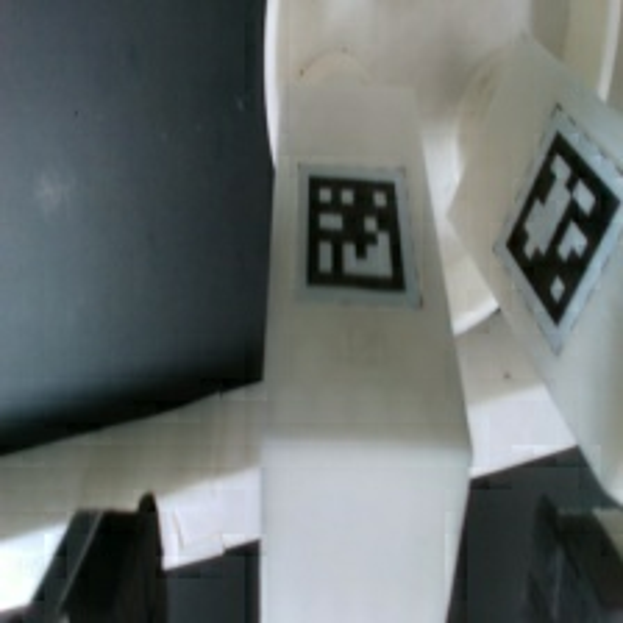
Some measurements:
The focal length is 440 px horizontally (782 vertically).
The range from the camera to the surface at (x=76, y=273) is 17 centimeters.
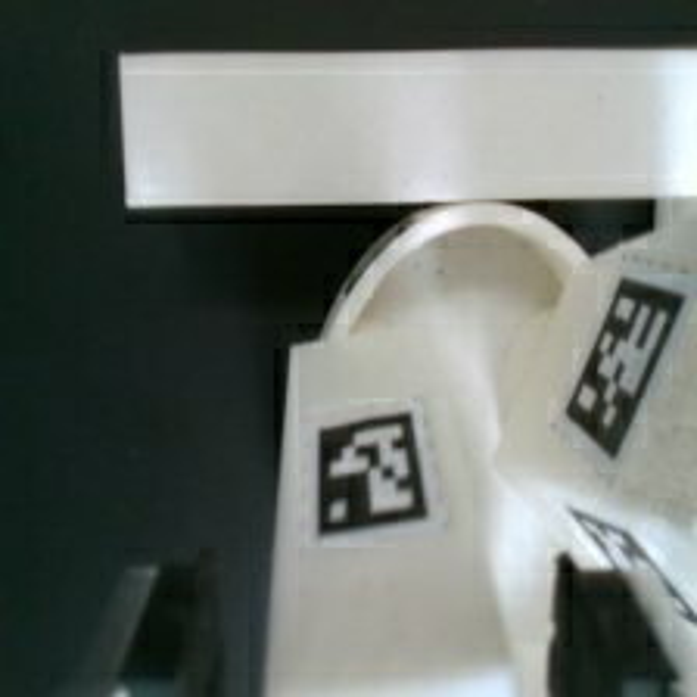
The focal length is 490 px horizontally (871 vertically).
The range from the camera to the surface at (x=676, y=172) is 12 centimeters.
